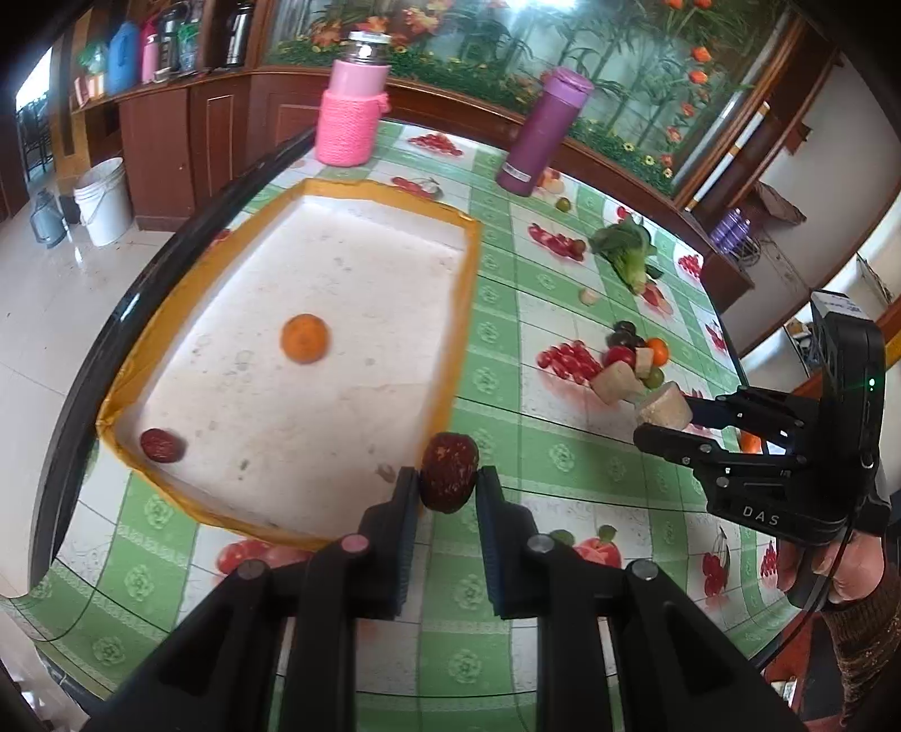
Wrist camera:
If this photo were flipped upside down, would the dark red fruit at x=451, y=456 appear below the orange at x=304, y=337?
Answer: No.
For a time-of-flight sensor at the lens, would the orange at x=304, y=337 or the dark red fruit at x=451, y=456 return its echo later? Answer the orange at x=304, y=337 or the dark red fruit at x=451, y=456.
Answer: The orange.
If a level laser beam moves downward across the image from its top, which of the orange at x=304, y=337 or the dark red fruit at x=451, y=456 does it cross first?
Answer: The orange.
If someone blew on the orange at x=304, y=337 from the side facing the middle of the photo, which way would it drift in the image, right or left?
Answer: Left.
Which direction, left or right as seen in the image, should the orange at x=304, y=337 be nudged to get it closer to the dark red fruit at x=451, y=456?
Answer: Right.
